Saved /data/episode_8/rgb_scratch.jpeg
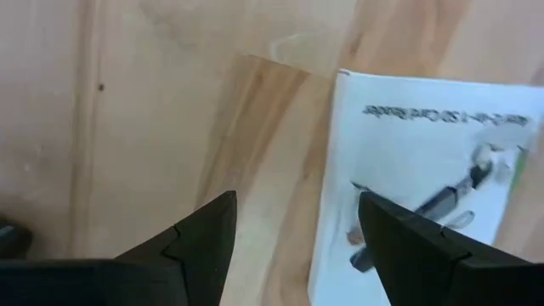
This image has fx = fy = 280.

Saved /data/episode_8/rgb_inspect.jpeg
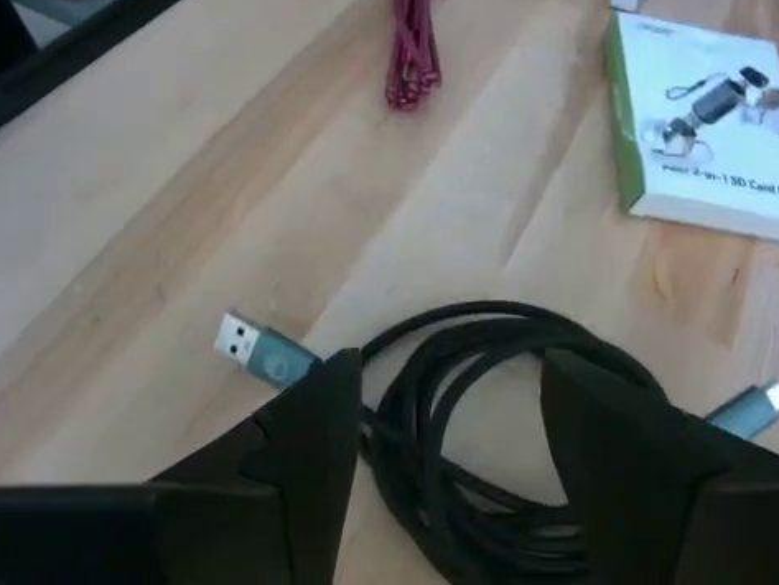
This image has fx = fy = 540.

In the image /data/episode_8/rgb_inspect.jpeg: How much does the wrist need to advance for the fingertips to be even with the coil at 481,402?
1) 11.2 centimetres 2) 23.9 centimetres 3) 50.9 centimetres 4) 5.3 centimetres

4) 5.3 centimetres

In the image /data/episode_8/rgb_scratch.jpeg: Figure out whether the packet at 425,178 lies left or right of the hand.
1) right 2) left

1) right

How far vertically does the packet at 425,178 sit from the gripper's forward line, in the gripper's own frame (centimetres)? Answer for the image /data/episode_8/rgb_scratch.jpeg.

0.5 centimetres up.

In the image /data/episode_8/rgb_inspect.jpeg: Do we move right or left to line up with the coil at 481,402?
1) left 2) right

2) right

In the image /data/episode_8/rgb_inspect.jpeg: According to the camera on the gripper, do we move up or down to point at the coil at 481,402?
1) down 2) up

1) down

